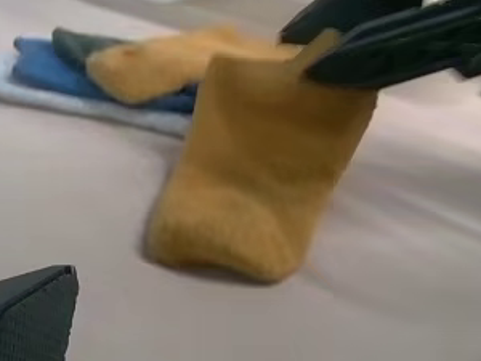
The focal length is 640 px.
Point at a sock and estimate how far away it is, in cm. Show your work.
Location: (274, 137)
Edges: (191, 127), (338, 182)
Apparent size = sqrt((338 - 191)^2 + (182 - 127)^2) = 157 px
Physical size ≈ 7.3 cm
Distance from the camera = focal length * physical size / apparent size = 640 * 7.3 / 157 = 29.8 cm
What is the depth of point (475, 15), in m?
0.25
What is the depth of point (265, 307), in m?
0.24
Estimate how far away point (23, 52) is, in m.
0.42
